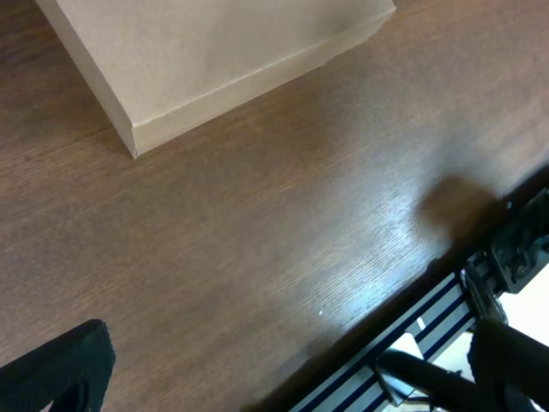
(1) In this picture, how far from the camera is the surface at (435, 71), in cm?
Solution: 39.7 cm.
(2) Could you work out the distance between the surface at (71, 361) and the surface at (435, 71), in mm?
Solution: 426 mm.
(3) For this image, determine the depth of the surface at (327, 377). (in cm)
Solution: 31.4 cm.
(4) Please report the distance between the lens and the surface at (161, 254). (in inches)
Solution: 11.4 in.
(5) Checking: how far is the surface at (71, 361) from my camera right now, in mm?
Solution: 81 mm.
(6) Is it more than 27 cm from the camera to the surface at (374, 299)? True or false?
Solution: True.
